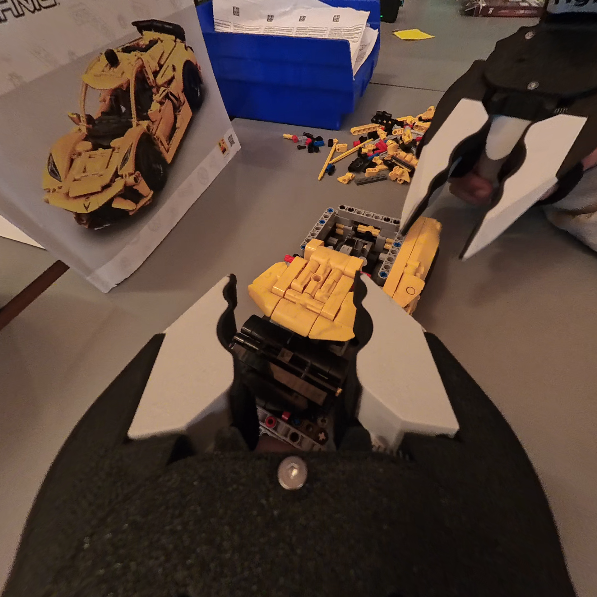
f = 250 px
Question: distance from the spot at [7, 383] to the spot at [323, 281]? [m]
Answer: 0.254m

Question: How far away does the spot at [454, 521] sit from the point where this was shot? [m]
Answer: 0.043m

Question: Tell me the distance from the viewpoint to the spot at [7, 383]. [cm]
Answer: 19.3cm

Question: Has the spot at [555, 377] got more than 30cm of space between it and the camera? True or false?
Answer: false

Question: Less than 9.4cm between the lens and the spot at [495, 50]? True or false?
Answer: false

